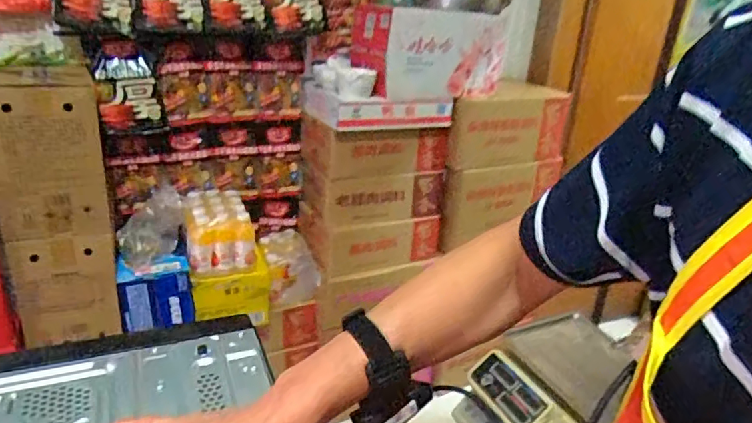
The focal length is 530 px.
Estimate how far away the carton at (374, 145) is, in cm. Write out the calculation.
Opposite edges: (300, 145), (446, 159)
Real size ~ 44.4 cm
Apparent size = sqrt((446 - 300)**2 + (159 - 145)**2) = 147 px
Distance from the camera = focal length * real size / apparent size = 530 * 44.4 / 147 = 160.1 cm
